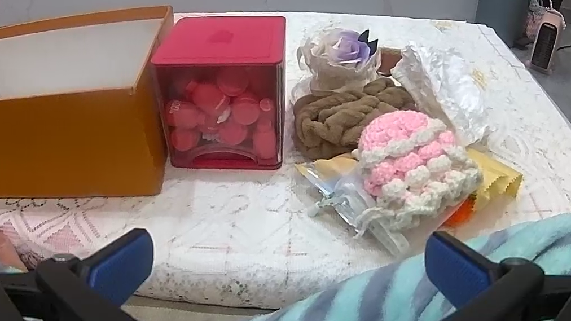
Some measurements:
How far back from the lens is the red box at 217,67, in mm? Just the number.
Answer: 357
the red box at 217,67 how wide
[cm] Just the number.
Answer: 11.5
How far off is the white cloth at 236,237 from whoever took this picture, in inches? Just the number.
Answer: 13.5
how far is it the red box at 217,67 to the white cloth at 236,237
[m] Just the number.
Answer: 0.145
